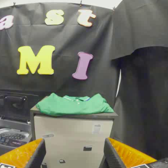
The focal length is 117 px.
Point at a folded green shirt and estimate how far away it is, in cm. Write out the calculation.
Location: (75, 105)
Edge pixels: (36, 104), (109, 104)
Size in the image = 109 − 36 = 73 px
Actual size ≈ 33.1 cm
Depth = focal length × actual size ÷ size in the image = 117 × 33.1 ÷ 73 = 53.1 cm
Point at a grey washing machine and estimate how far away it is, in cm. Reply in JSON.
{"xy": [1, 138], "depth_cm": 52.1}
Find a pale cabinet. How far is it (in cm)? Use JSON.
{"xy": [72, 151], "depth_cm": 51.7}
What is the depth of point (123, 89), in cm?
97.1
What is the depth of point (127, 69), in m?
0.899
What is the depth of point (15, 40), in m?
0.931
